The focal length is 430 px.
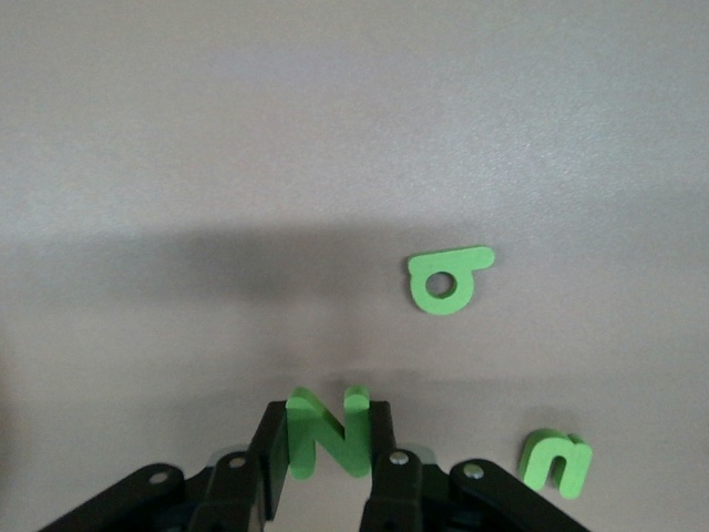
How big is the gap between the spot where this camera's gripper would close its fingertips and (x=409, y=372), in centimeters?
3.8

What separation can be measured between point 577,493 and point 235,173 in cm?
18.7

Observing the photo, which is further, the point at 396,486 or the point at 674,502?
the point at 674,502

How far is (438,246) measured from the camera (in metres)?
0.168

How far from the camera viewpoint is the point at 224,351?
0.178 meters

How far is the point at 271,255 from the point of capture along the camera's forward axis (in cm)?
17.2

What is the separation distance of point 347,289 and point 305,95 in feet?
0.252

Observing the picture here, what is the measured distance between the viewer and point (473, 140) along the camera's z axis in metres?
0.163

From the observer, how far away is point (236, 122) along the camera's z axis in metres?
0.166

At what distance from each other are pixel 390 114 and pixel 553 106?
0.061 meters

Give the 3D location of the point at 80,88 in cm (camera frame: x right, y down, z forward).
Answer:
(-11.0, -7.1, 16.8)

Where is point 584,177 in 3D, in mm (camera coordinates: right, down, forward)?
(87, -34, 162)

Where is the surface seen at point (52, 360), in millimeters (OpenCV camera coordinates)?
(-131, 40, 182)

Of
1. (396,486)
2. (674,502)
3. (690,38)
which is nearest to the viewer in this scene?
(396,486)

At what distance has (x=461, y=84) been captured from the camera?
0.527 ft

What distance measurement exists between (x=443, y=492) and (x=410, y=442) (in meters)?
0.071

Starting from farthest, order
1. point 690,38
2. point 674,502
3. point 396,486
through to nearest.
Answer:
1. point 674,502
2. point 690,38
3. point 396,486

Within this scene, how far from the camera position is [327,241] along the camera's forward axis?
0.558ft

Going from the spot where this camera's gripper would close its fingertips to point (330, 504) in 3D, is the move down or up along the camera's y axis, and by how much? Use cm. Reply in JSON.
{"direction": "down", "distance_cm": 4.2}

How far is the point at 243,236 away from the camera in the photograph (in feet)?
0.563

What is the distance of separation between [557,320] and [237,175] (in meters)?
0.139

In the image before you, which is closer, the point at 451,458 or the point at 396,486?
the point at 396,486

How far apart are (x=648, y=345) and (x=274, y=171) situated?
0.163 meters

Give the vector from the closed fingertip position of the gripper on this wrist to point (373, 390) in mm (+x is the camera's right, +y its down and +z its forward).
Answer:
(18, -9, 12)

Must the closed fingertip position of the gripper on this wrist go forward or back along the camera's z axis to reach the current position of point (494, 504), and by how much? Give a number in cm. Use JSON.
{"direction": "back", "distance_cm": 6.8}

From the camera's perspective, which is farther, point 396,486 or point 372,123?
point 372,123

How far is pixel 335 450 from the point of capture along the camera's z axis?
150 mm
